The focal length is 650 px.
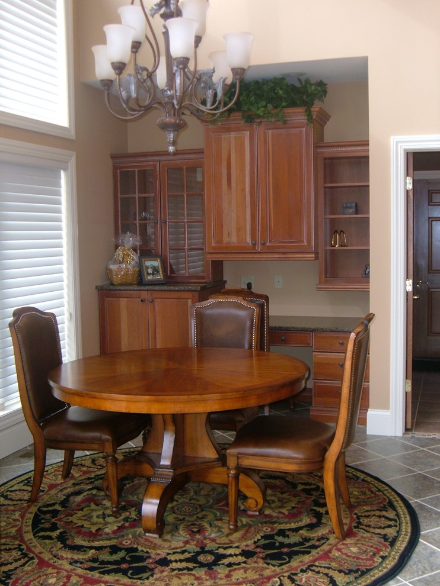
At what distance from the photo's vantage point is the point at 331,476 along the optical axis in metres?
2.89

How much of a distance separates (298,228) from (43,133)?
6.32 feet

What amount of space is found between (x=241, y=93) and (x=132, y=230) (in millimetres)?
1491

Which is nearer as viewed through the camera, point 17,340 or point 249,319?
point 17,340

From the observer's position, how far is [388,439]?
4410mm

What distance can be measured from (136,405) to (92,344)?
2.52 m

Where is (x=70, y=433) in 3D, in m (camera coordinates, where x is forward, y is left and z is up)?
(3.19, 0.74, -0.70)

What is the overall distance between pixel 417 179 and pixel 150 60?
11.3 ft

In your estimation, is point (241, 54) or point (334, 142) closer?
point (241, 54)

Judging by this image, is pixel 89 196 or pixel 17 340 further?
pixel 89 196

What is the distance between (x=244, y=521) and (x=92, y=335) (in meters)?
2.43

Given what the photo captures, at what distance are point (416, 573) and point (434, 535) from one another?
38cm

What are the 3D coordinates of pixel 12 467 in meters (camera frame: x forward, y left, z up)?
(3.95, 1.27, -1.07)

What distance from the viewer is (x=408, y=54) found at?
4.27 m

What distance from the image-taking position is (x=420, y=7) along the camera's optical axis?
13.9 ft

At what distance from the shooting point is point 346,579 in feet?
8.51

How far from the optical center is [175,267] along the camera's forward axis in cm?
536

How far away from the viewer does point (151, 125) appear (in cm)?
569

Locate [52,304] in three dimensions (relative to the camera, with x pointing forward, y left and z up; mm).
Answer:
(4633, 1202, -83)

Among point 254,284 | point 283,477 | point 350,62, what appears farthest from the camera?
point 254,284

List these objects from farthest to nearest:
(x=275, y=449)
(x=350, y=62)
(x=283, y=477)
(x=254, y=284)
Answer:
(x=254, y=284)
(x=350, y=62)
(x=283, y=477)
(x=275, y=449)

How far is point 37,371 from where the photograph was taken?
3.37 meters

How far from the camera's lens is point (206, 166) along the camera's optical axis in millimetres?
4945
